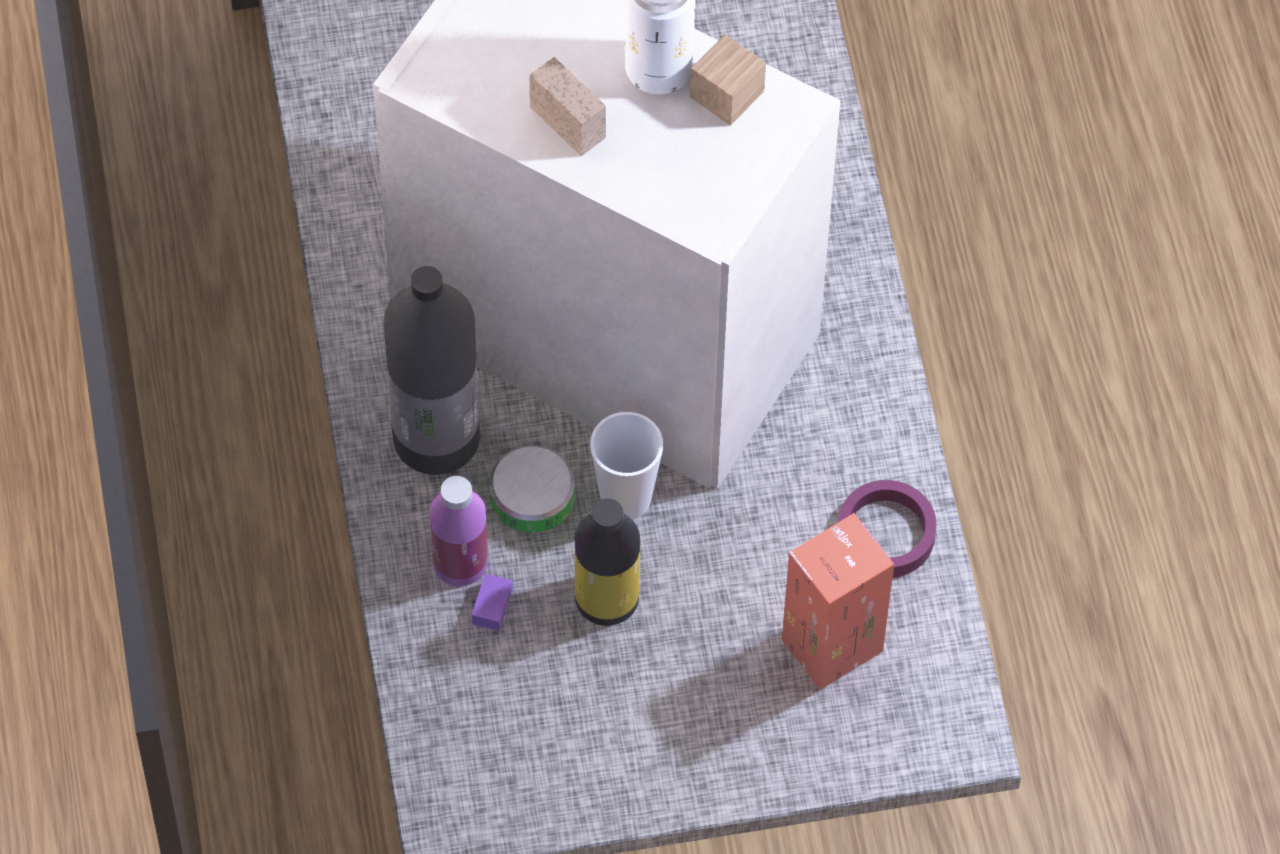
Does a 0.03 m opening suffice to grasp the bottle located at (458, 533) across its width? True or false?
False.
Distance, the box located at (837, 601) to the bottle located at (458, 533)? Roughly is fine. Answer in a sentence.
From the box located at (837, 601) to the bottle located at (458, 533) it is 0.4 m.
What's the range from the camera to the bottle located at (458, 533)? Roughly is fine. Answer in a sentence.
The range from the camera to the bottle located at (458, 533) is 4.4 m.
